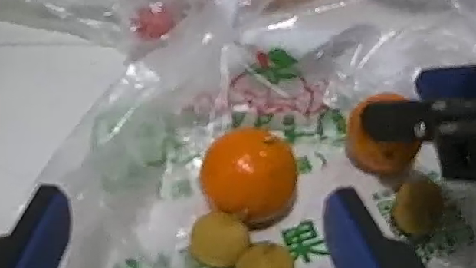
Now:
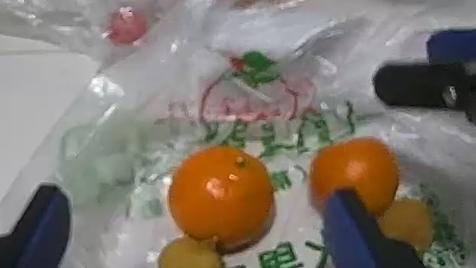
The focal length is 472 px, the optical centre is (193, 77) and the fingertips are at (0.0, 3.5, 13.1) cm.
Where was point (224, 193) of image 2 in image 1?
[254, 168]
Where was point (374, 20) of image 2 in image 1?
[389, 29]
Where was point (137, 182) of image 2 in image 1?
[168, 163]
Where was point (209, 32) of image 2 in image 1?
[239, 28]
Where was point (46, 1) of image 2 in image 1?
out of view
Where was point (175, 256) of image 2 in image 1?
[207, 229]
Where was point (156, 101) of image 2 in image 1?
[185, 91]
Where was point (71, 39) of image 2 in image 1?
[99, 33]
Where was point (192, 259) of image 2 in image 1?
[222, 232]
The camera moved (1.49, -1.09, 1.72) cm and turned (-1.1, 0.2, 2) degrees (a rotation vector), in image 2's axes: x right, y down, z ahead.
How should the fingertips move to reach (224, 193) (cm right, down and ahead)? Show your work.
Same point in image 1: (254, 168)
Lens distortion: small
Corrected for the turn = (254, 168) rotated by (1.1, -0.2, -2) degrees = (255, 156)
Disparity in y = 156 - 193 = -37 px
Pixels from centre = 156 - 77 = 79 px
Depth = (focal length · move down - pixels from centre · move ahead) / disparity = (472 · (-1.09) - 79 · 1.72) / (-37) = (-514.48 - 135.88) / (-37) = -650.36 / (-37) = 17.6 cm
Right of the camera = (x - centre x) · depth / focal length = (224 - 193) · 17.6 / 472 = 1.2 cm
Down from the camera = (y - centre y) · depth / focal length = (193 - 77) · 17.6 / 472 = 4.3 cm
From the fingertips = (right, down, depth) - fingertips = (1.2, 4.3, 17.6) - (0.0, 3.5, 13.1) = (1.2, 0.8, 4.5) cm
Between the fingers? no
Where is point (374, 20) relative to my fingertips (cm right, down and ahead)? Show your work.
Same point in image 1: (389, 29)
Lens distortion: too large to triangulate
Estimated depth ≈ 23.2 cm
Right of the camera ≈ 9.4 cm
Down from the camera ≈ -3.0 cm
From the fingertips = (right, down, depth) - fingertips = (9.4, -3.0, 23.2) - (0.0, 3.5, 13.1) = (9.4, -6.5, 10.1) cm
Between the fingers? no
